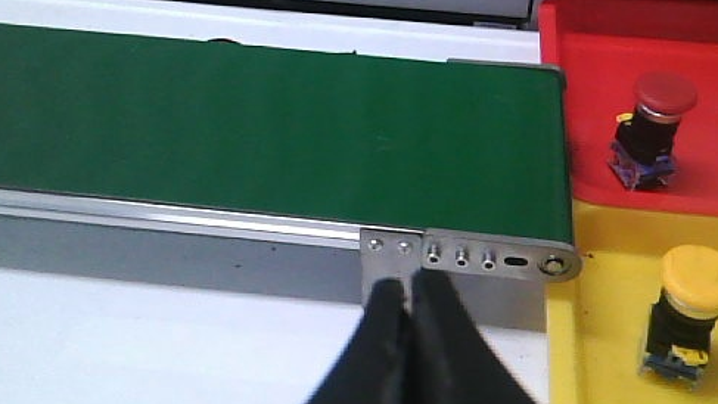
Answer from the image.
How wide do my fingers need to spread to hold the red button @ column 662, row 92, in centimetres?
Approximately 3.6 centimetres
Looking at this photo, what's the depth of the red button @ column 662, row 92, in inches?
Approximately 17.6 inches
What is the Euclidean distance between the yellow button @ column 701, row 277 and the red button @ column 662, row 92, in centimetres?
Approximately 14.1 centimetres
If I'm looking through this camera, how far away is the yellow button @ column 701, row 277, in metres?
Approximately 0.343 metres
